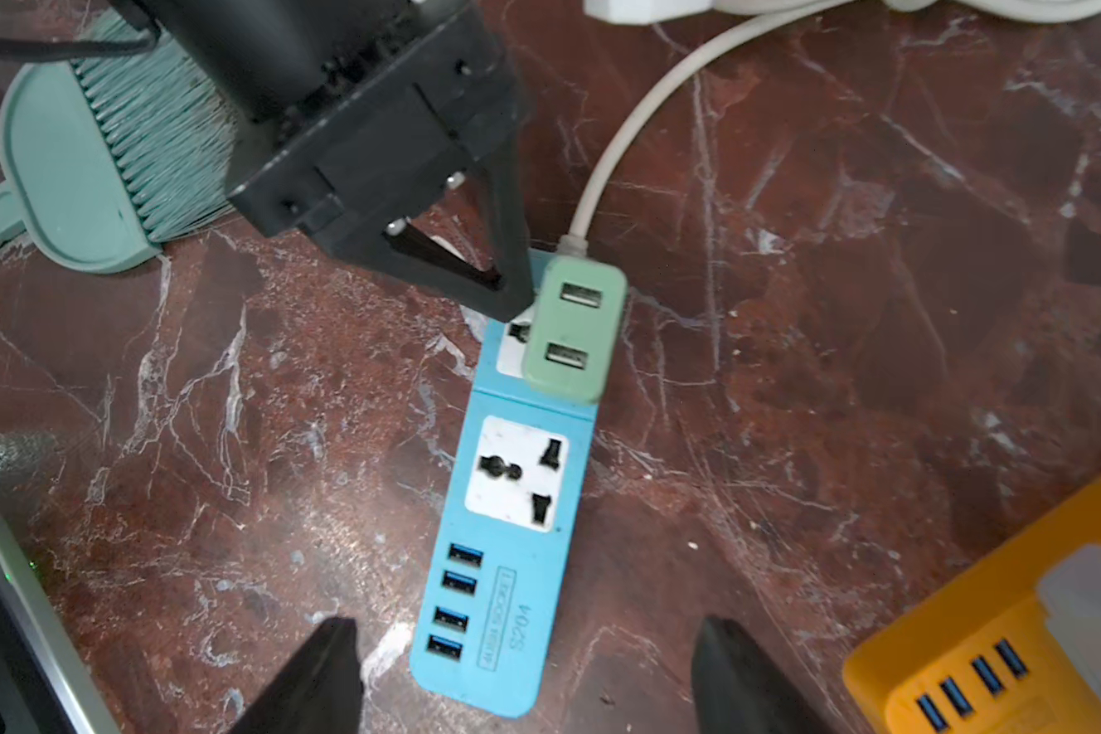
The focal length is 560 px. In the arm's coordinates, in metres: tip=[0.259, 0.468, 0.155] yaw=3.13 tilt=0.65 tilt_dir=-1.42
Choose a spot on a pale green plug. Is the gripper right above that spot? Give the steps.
Pale green plug: at (572, 329)
Spot straight below the gripper: (565, 527)
Error right in the picture ≈ 0.004 m
Error up in the picture ≈ 0.061 m
Picture right, in the arm's axes = (cos(yaw), sin(yaw)) = (cos(3.13), sin(3.13)) = (-1.000, 0.012)
Picture up, in the arm's axes = (-sin(yaw), cos(yaw)) = (-0.012, -1.000)
Move = error right * picture right + error up * picture up = 0.004 * (-1.000, 0.012) + 0.061 * (-0.012, -1.000) = (-0.005, -0.061) m
Goal = tip + move = (0.259, 0.468) + (-0.005, -0.061) = (0.254, 0.407) m
Length of the move = sqrt((-0.005)^2 + (-0.061)^2) = 0.061 m
Lined up (within 0.02 m)? 0.061 >= 0.02, so no
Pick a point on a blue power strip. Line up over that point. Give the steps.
Blue power strip: at (515, 511)
Spot straight below the gripper: (565, 527)
Error right in the picture ≈ -0.019 m
Error up in the picture ≈ 0.005 m
Picture right, in the arm's axes = (cos(yaw), sin(yaw)) = (cos(3.13), sin(3.13)) = (-1.000, 0.012)
Picture up, in the arm's axes = (-sin(yaw), cos(yaw)) = (-0.012, -1.000)
Move = error right * picture right + error up * picture up = -0.019 * (-1.000, 0.012) + 0.005 * (-0.012, -1.000) = (0.019, -0.005) m
Goal = tip + move = (0.259, 0.468) + (0.019, -0.005) = (0.278, 0.463) m
Length of the move = sqrt(0.019^2 + (-0.005)^2) = 0.01965 m
Lined up already (within 0.02 m)? 0.01965 < 0.02, so yes
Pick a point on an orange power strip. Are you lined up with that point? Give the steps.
Orange power strip: at (998, 640)
Spot straight below the gripper: (565, 527)
Error right in the picture ≈ 0.145 m
Error up in the picture ≈ -0.030 m
Picture right, in the arm's axes = (cos(yaw), sin(yaw)) = (cos(3.13), sin(3.13)) = (-1.000, 0.012)
Picture up, in the arm's axes = (-sin(yaw), cos(yaw)) = (-0.012, -1.000)
Move = error right * picture right + error up * picture up = 0.145 * (-1.000, 0.012) + (-0.030) * (-0.012, -1.000) = (-0.145, 0.032) m
Goal = tip + move = (0.259, 0.468) + (-0.145, 0.032) = (0.114, 0.500) m
Length of the move = sqrt((-0.145)^2 + 0.032^2) = 0.148 m
Lined up (within 0.02 m)? 0.148 >= 0.02, so no
